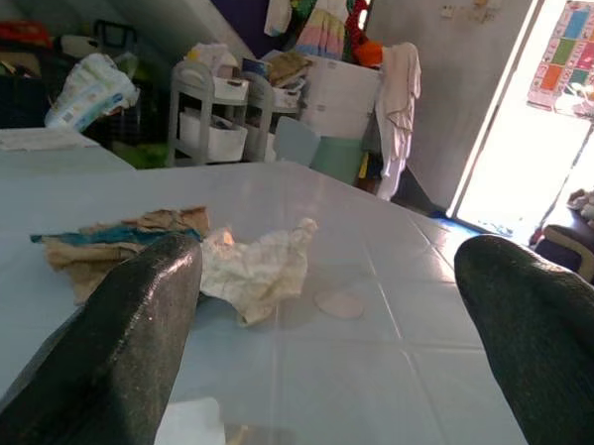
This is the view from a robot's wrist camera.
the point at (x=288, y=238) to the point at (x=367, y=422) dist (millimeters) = 150
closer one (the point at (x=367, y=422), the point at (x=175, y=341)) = point at (x=175, y=341)
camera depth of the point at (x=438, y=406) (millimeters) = 273
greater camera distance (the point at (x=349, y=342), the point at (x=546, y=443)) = point at (x=349, y=342)
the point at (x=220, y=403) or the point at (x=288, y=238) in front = point at (x=220, y=403)
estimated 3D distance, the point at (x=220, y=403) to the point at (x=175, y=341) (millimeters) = 177
